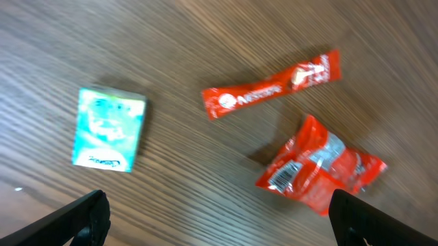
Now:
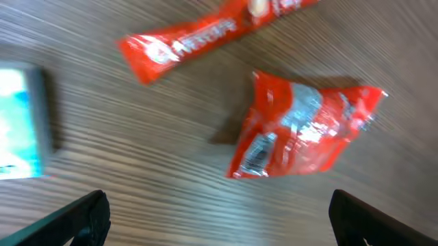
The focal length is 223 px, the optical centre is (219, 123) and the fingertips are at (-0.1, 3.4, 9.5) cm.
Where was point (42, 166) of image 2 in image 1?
[132, 165]
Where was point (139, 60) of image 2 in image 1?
[213, 104]
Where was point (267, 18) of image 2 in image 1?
[303, 87]
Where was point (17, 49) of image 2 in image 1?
[137, 85]
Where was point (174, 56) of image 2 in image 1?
[236, 104]
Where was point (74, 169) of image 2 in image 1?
[144, 171]
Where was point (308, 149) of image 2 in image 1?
[321, 186]
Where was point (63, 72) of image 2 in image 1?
[160, 103]
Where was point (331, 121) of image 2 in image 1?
[342, 170]
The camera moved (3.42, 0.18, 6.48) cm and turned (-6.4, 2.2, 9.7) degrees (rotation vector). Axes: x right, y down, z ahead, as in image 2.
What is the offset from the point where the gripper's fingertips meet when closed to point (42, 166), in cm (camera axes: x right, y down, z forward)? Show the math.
Match in image 1: (132, 165)
Lens distortion: small
With the camera's turn undone = (132, 165) rotated by (6.4, -2.2, -9.7) degrees = (130, 155)
Disparity in x = 130 - 42 = 88 px
Pixels from centre = 130 - 219 = -89 px
Depth = (focal length × move right - pixels from centre × move ahead) / disparity = (223 × 3.42 - (-89) × 6.48) / 88 = (762.66 - (-576.72)) / 88 = 1339.38 / 88 = 15.2 cm
Right of the camera ≈ -12.2 cm
Down from the camera ≈ 3.0 cm
Offset = (right, down, depth) - fingertips = (-12.2, 3.0, 15.2) - (-0.1, 3.4, 9.5) = (-12.1, -0.4, 5.7) cm
Would the fingertips close on that exact spot? no
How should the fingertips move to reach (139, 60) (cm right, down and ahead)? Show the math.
Match in image 1: (213, 104)
Lens distortion: small
With the camera's turn undone = (213, 104) rotated by (6.4, -2.2, -9.7) degrees = (199, 81)
Disparity in x = 199 - 139 = 60 px
Pixels from centre = 199 - 219 = -20 px
Depth = (focal length × move right - pixels from centre × move ahead) / disparity = (223 × 3.42 - (-20) × 6.48) / 60 = (762.66 - (-129.6)) / 60 = 892.26 / 60 = 14.9 cm
Right of the camera = (x - centre x) × depth / focal length = (139 - 219) × 14.9 / 223 = -5.3 cm
Down from the camera = (y - centre y) × depth / focal length = (60 - 123) × 14.9 / 223 = -4.2 cm
Offset = (right, down, depth) - fingertips = (-5.3, -4.2, 14.9) - (-0.1, 3.4, 9.5) = (-5.2, -7.6, 5.4) cm
Would the fingertips close on that exact spot? no
